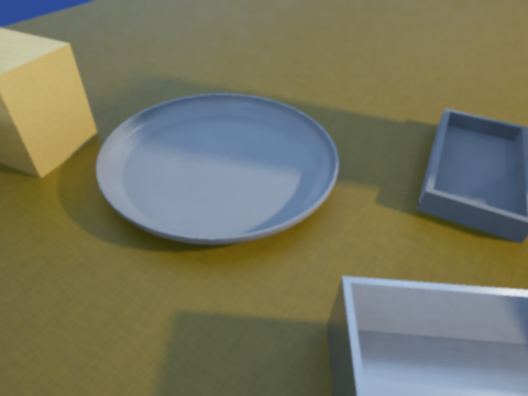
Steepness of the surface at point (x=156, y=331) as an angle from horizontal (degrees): 0
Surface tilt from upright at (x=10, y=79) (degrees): 0
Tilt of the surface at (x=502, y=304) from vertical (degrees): 0
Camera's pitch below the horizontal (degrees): 43
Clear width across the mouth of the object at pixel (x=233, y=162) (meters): 0.16
